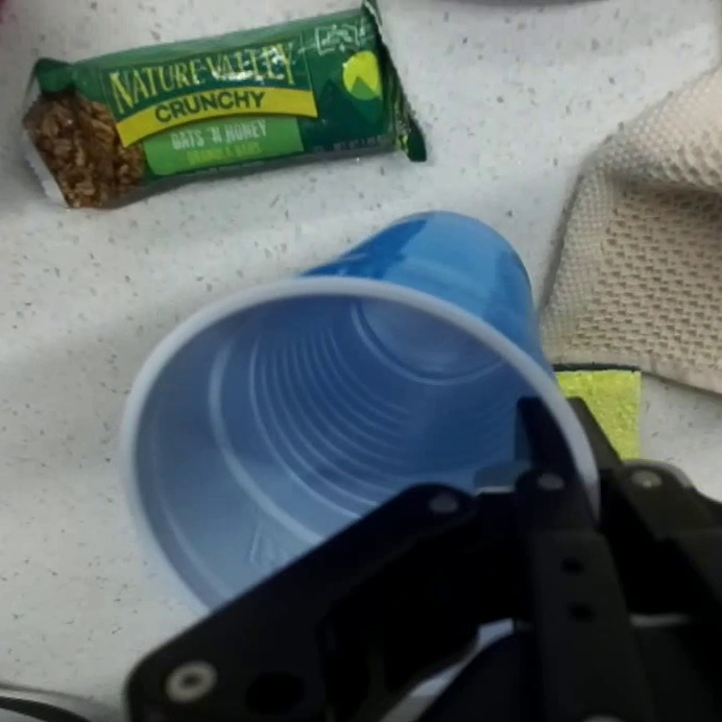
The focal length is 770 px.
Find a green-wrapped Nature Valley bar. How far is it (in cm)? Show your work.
Pixel: (155, 116)
Edge pixels: (26, 134), (398, 80)
Size in the image = √((398 − 26)² + (134 − 80)²) = 376 px
Real size ≈ 12.6 cm
Depth = focal length × real size ÷ size in the image = 770 × 12.6 ÷ 376 = 25.8 cm
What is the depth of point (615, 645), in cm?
8.3
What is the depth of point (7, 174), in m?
0.280
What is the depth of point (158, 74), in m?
0.244
